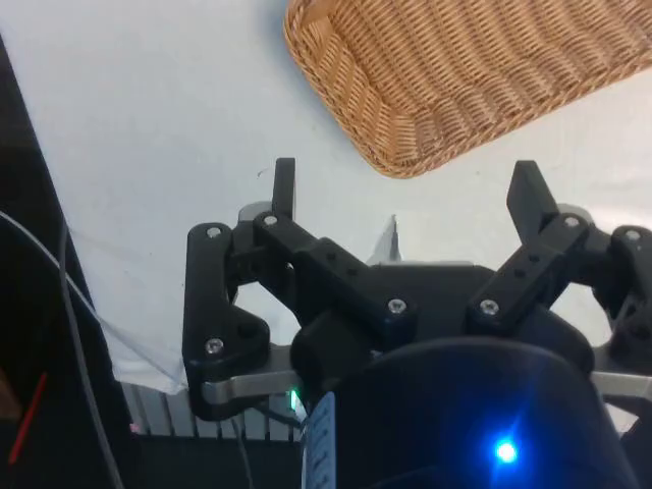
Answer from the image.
The surface at <159, 262> to the surface at <441, 167>, how far, in centimetres? Leave out the unit.
36.0
Tell me the distance from the viewpoint to the surface at <104, 93>. Give it in centimetres. Leave out the unit.
60.1
Is the surface at <528, 157> farther from the camera than the surface at <159, 262>, or is it the other way around?
surface at <159, 262>
Relative to the camera, is the surface at <441, 167> nearer than the surface at <421, 41>?
No.
Checking: how far is the surface at <367, 117> from my camera right now, in centimetres? Leave out the unit.
56.3
camera to the surface at <294, 139> distance pls
Give it in centimetres. Leave out the unit.
62.8
Next, the distance between the surface at <421, 41> and the surface at <528, 157>. Give it in centimetres. Leave out the unit.
17.5
